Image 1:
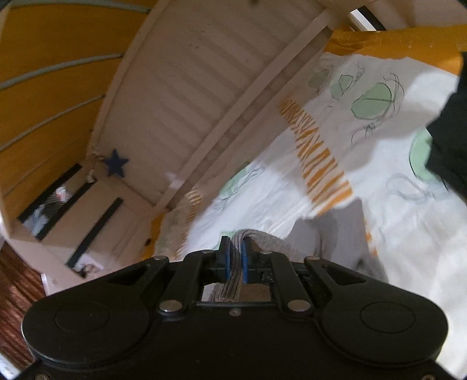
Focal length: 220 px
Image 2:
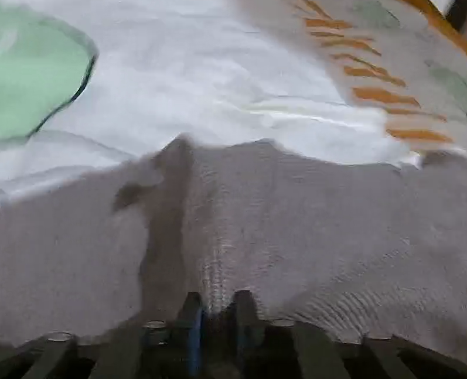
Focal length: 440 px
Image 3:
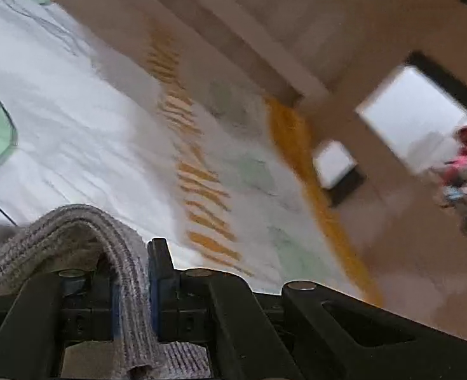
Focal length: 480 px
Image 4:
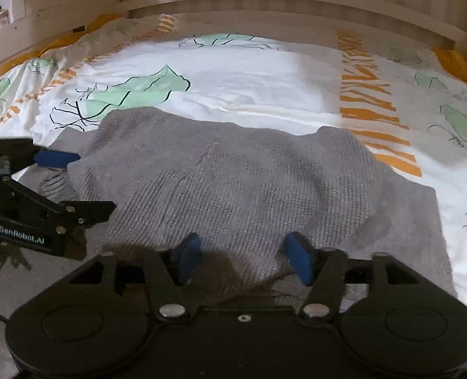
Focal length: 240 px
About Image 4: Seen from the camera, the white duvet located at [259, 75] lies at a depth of 0.435 m.
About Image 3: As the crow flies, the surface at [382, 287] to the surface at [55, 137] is 0.842 m.
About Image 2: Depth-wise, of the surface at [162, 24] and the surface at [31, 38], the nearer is the surface at [31, 38].
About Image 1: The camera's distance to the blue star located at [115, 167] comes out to 1.512 m.
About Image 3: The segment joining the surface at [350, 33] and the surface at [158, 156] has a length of 0.966 m.
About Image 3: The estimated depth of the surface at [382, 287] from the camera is 1.068 m.
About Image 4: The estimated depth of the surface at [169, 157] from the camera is 0.176 m.
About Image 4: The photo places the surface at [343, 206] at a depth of 0.139 m.
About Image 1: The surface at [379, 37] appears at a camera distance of 0.492 m.
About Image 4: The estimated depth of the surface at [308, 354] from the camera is 0.042 m.
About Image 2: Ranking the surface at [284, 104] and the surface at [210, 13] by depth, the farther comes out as the surface at [210, 13].
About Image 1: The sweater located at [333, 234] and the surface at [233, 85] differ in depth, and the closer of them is the sweater located at [333, 234].
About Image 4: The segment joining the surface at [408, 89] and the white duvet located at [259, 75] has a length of 0.322 m.
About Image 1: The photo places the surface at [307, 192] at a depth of 0.483 m.
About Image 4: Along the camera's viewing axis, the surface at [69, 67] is 0.634 m out.
